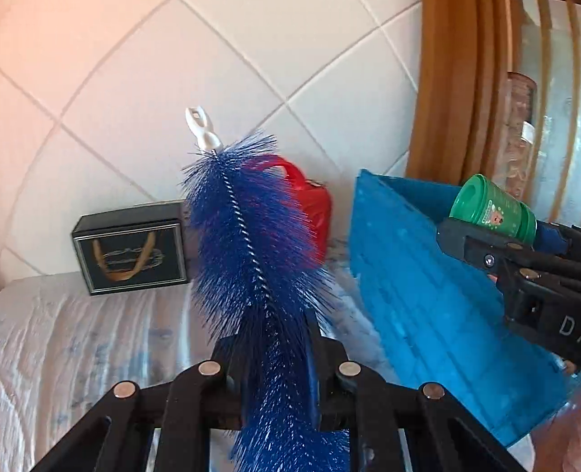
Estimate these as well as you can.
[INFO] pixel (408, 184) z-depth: 624 millimeters
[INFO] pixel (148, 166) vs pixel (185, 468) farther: pixel (148, 166)
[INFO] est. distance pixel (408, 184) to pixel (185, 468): 684 millimeters
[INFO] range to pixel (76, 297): 551 millimeters
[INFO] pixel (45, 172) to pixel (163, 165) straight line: 339 millimeters
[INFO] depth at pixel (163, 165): 631 millimeters
